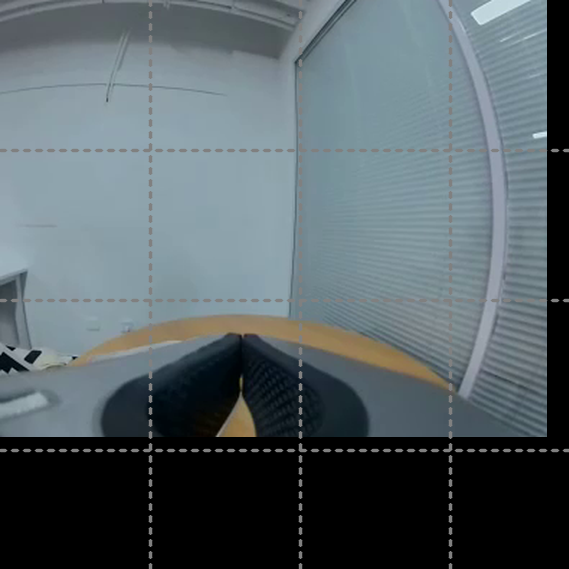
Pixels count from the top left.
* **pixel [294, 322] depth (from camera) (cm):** 85.4
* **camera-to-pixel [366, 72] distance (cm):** 88.4
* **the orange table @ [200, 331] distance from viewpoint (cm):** 68.7
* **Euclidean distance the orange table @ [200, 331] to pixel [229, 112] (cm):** 152.4
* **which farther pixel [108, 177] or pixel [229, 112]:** pixel [229, 112]
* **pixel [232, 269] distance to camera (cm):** 152.3
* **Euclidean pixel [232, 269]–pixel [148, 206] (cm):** 74.3
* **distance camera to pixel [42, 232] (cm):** 100.3
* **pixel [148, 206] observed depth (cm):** 132.5
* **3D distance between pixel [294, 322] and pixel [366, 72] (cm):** 115.5
